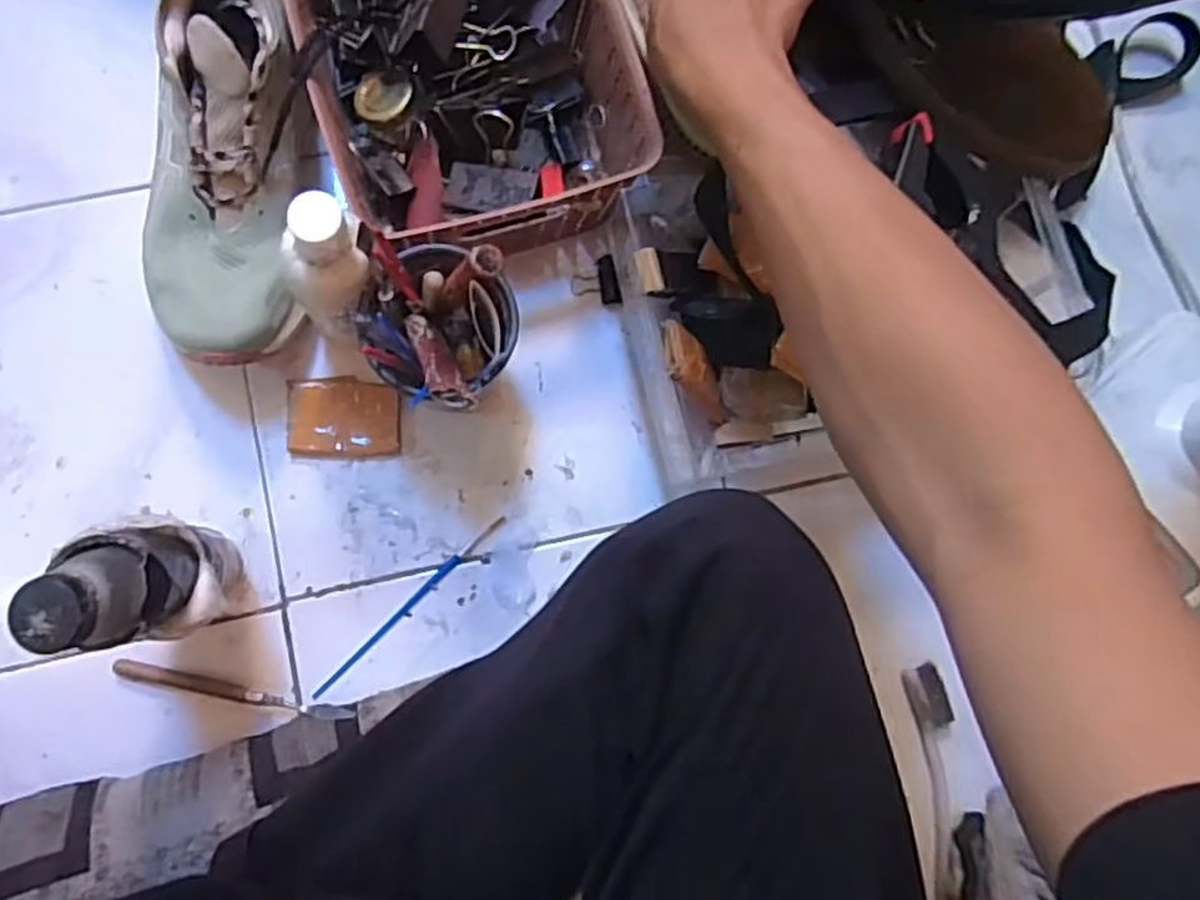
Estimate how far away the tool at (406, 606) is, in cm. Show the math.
Edges: (312, 697), (506, 517)
Physical size across the line of sight ~ 17.2 cm
Apparent size = sqrt((506 - 312)**2 + (697 - 517)**2) = 265 px
Focal length ~ 800 px
Depth = focal length * physical size / apparent size = 800 * 17.2 / 265 = 51.9 cm
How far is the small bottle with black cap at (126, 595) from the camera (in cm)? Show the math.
Edges: (8, 605), (243, 566)
Physical size across the line of sight ~ 12.5 cm
Apparent size = sqrt((243 - 8)**2 + (605 - 566)**2) = 238 px
Depth = focal length * physical size / apparent size = 800 * 12.5 / 238 = 42.0 cm
